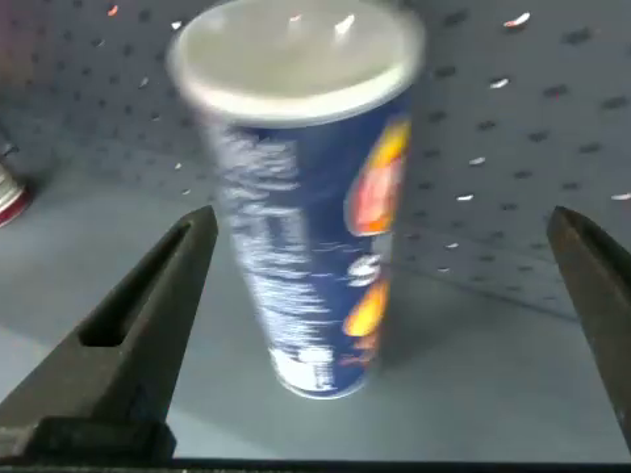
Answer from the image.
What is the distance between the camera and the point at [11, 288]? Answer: I'd estimate 328 mm.
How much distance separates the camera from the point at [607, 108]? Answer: Close to 194 mm.
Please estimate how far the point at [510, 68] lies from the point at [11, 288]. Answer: 360 mm or so.
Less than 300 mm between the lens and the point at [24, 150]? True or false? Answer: false
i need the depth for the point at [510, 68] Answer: 204 mm.
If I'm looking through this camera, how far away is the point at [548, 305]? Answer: It's roughly 291 mm from the lens.
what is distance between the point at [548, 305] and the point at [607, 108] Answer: Approximately 149 mm.
